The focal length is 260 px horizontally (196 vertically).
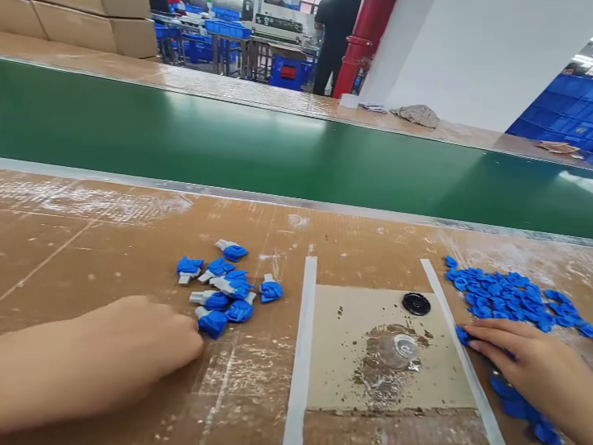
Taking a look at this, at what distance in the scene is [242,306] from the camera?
0.280 meters

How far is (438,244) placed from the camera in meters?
0.418

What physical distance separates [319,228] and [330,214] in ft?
0.158

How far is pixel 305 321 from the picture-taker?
0.294 meters

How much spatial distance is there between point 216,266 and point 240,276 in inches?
1.24

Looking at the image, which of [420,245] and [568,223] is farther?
[568,223]

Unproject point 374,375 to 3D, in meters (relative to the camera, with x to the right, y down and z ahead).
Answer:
(0.076, 0.192, 0.256)

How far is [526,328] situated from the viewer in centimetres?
24.7

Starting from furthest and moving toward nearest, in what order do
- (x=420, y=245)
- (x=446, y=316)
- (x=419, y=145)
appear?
(x=419, y=145) > (x=420, y=245) > (x=446, y=316)

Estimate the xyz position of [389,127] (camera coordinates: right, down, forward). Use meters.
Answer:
(0.381, -0.512, 0.978)

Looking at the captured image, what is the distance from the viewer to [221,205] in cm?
42.1

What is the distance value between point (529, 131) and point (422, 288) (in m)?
2.106

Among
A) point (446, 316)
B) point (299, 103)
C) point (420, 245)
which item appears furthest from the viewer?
point (299, 103)

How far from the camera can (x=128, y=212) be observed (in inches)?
15.30

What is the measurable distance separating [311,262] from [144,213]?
251 millimetres

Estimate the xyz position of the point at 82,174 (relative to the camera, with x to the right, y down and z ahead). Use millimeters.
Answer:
(-344, -105, 451)

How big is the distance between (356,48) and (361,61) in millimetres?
130

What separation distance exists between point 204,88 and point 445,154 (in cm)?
116.6

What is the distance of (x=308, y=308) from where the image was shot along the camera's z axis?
0.305 meters

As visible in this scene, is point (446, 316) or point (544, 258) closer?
point (446, 316)

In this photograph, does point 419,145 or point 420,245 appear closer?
point 420,245

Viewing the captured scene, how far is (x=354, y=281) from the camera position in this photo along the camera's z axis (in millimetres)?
339

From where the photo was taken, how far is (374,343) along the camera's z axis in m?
0.280
